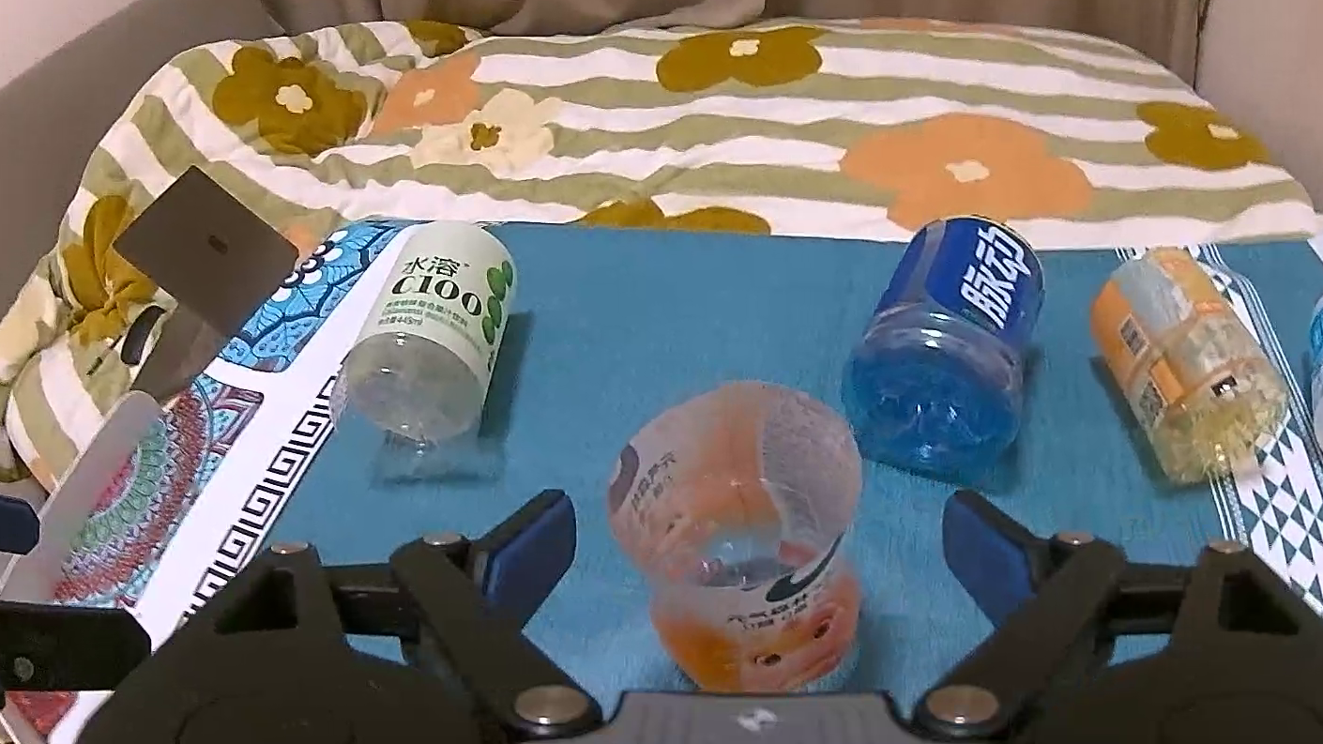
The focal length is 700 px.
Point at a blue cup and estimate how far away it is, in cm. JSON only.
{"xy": [950, 358], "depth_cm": 22.2}
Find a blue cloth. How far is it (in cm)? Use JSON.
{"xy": [706, 312], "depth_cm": 33.6}
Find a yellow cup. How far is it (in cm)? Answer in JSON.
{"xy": [1179, 364], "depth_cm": 21.7}
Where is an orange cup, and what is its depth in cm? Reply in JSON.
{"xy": [740, 533], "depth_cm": 12.6}
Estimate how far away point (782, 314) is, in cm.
33.0
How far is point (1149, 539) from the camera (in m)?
0.221
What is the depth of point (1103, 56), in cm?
105.6
